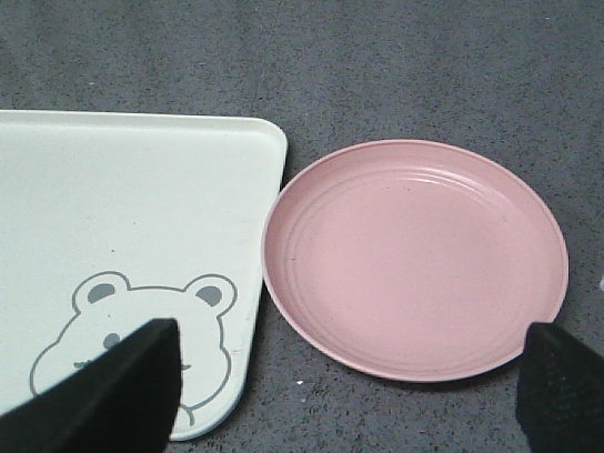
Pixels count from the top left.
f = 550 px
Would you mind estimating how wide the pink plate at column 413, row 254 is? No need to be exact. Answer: 19 cm
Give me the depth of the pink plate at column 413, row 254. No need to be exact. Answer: 38 cm
